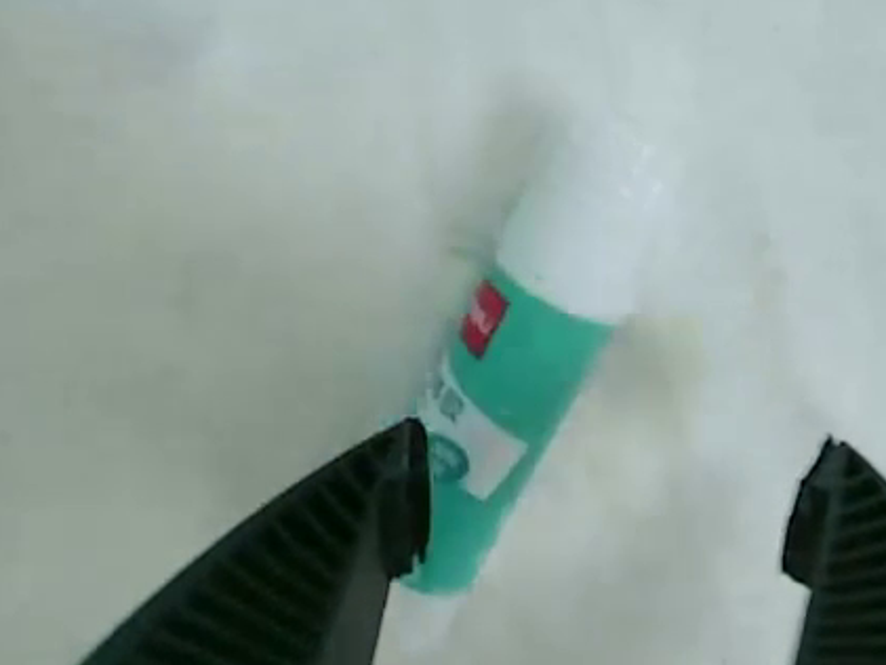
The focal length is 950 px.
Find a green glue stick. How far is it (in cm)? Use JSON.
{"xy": [554, 295], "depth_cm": 12.9}
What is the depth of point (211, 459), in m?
0.158
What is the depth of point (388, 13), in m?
0.134
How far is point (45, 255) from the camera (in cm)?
15.0
